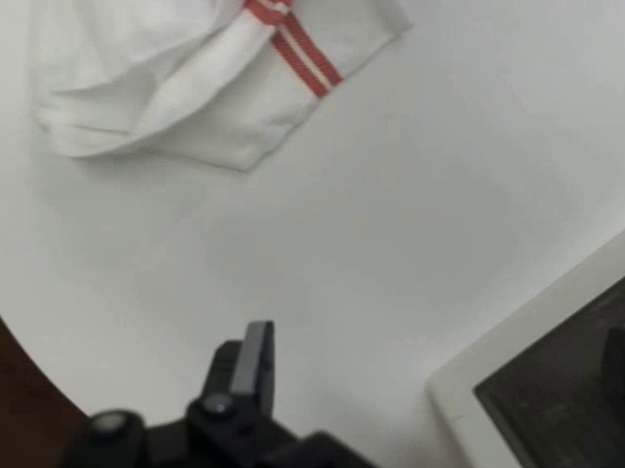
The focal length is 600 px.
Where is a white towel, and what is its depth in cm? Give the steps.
Pixel: (189, 78)
Opposite edges: (33, 76), (347, 76)
Span in the image = 347 - 33 = 314 px
Actual span ≈ 21.4 cm
Distance = focal length · actual span / span in the image = 600 · 21.4 / 314 = 40.9 cm
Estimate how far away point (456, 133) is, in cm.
48.1
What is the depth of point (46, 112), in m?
0.395
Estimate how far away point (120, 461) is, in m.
0.097
